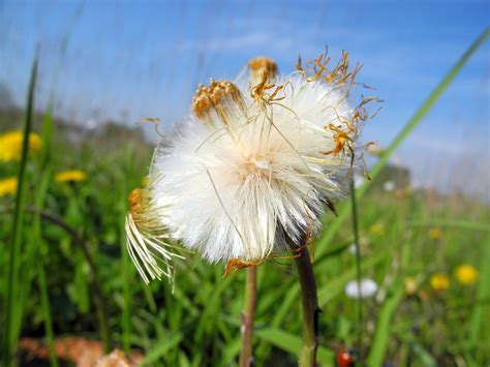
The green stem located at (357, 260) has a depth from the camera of 0.25 meters.
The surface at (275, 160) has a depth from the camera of 0.21 meters.
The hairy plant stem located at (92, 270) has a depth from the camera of 0.28 meters.
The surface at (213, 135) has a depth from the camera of 0.22 meters.
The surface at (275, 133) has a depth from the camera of 0.21 meters.
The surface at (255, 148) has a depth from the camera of 0.21 meters.
